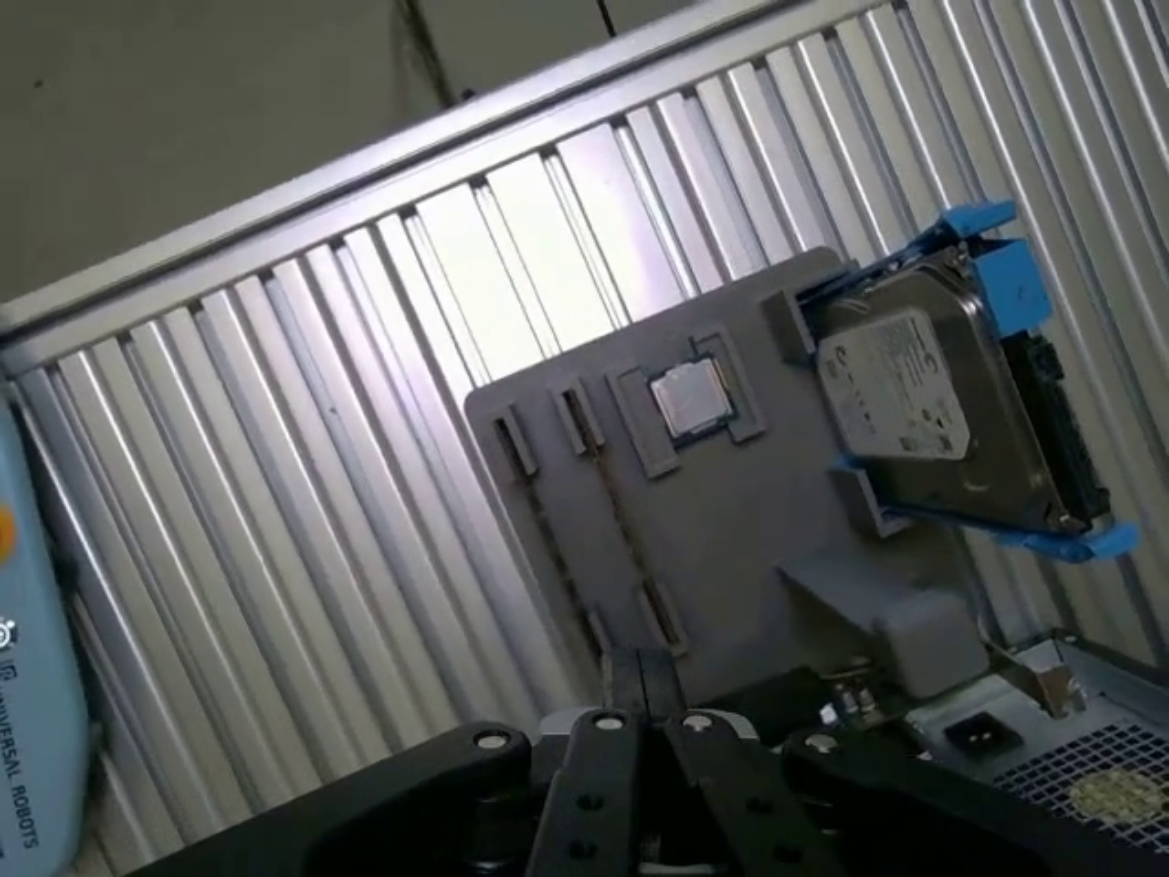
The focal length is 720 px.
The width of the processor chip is 0.032 meters.
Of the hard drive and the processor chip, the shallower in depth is the hard drive.
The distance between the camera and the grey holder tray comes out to 0.369 meters.
